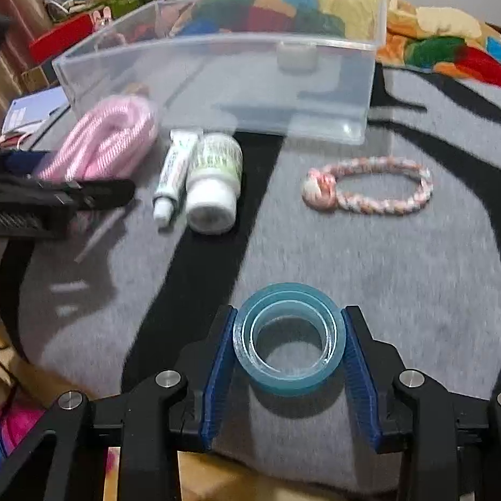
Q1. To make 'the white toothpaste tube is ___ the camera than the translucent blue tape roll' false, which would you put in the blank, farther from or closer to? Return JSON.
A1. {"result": "closer to"}

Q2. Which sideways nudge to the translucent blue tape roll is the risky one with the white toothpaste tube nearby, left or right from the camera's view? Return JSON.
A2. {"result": "left"}

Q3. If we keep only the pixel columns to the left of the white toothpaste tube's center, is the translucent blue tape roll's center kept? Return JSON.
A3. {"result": "no"}

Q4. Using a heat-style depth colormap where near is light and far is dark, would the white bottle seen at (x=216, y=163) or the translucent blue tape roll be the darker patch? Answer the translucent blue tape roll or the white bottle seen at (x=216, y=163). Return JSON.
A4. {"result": "the white bottle"}

